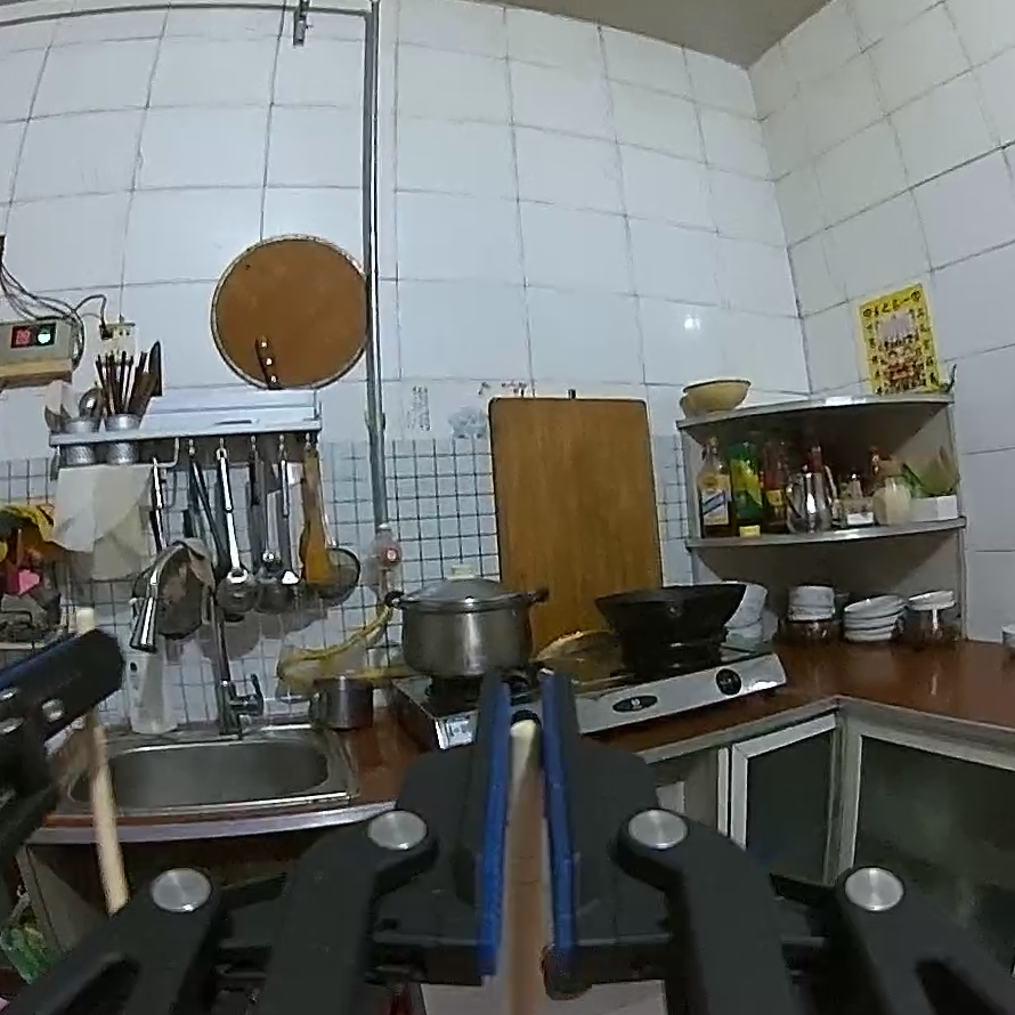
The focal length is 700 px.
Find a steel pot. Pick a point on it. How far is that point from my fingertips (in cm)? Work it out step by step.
Where the fingertips would meet: pixel (527, 704), depth ≈ 12.9 cm
Steel pot: pixel (464, 628), depth ≈ 123.3 cm
Forward = object depth − fingertip depth = 123.3 − 12.9 = 110.4 cm
Right of the fingertips ≈ -10.1 cm
Down from the fingertips ≈ 17.3 cm
Straight-line distance = √(forward² + right² + down²) = √(110.4² + (-10.1)² + 17.3²) = 112.2 cm
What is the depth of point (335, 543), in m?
1.491
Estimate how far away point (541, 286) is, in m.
1.744
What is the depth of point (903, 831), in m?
1.141
